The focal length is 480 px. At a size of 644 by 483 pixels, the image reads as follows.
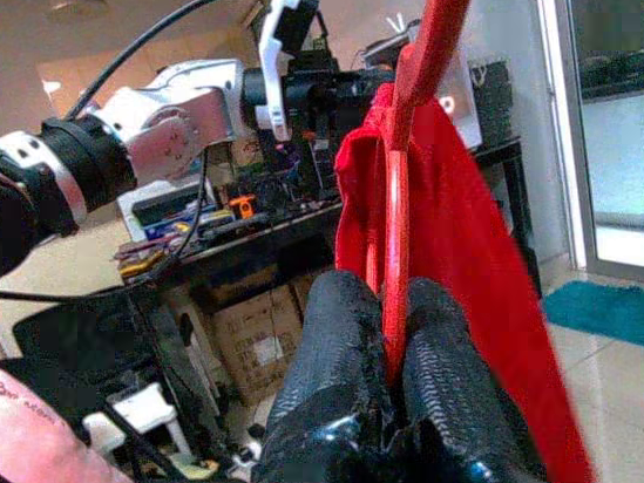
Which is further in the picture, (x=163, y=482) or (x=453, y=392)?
(x=163, y=482)

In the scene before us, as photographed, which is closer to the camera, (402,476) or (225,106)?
(402,476)

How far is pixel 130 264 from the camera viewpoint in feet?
4.209

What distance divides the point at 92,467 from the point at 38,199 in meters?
0.696

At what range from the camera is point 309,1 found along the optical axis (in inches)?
14.12

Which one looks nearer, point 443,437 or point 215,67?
point 443,437

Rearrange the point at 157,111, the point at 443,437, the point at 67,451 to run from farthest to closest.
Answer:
1. the point at 67,451
2. the point at 157,111
3. the point at 443,437

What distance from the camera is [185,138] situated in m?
0.392

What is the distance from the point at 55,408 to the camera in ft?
2.924

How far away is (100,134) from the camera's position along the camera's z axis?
1.151ft

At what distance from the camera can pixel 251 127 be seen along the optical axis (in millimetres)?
430

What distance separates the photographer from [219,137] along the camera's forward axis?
423mm

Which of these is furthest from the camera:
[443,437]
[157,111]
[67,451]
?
[67,451]

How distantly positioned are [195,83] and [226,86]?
0.084 ft

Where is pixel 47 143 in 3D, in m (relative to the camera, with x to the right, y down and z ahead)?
(-0.189, -0.067, 0.332)

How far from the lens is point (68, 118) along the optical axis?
37.0 centimetres

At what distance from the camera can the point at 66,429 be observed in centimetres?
84.8

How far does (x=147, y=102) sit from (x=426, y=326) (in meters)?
0.356

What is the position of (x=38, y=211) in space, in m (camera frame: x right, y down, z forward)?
(-0.191, -0.020, 0.325)

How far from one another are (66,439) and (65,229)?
0.652 m

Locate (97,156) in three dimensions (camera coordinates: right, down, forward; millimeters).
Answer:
(-161, -61, 345)

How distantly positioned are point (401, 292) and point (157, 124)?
1.130ft

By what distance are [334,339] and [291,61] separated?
370 mm
